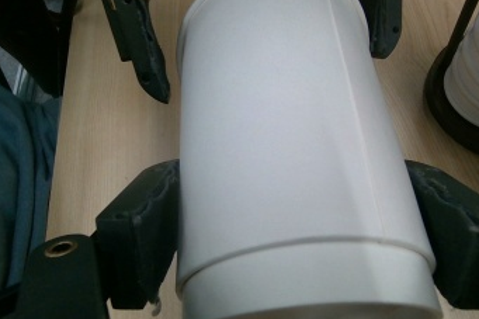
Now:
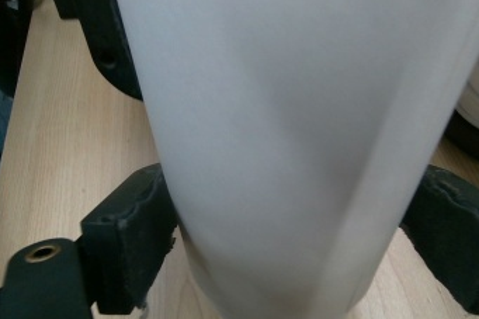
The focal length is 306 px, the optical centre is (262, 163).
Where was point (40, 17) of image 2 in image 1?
[79, 24]
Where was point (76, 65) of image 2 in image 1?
[114, 68]
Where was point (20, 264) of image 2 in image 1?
on the gripper
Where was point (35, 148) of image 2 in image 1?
[83, 142]
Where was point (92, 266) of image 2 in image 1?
on the gripper
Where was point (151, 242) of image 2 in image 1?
on the gripper
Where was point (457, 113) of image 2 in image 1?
[453, 109]
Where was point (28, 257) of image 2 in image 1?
on the gripper
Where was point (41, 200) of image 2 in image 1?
[91, 186]
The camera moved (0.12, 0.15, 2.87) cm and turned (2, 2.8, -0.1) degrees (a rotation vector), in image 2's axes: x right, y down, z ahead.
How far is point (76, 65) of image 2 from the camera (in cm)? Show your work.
Match in image 1: (114, 68)
Lens distortion: small
Corrected for the turn = (114, 68) rotated by (-2, -2.8, 0.1) degrees = (97, 77)
Shift in x = 97 - 76 = 21 px
Pixels from centre = 97 - 262 = -165 px
Depth = (focal length * move right - pixels from centre * move ahead) / shift = (306 * 0.12 - (-165) * 2.87) / 21 = (36.72 - (-473.55)) / 21 = 510.27 / 21 = 24.3 cm
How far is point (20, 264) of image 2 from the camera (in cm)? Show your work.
Match in image 1: it moves with the camera, so can't triangulate
Depth ≈ 6.0 cm
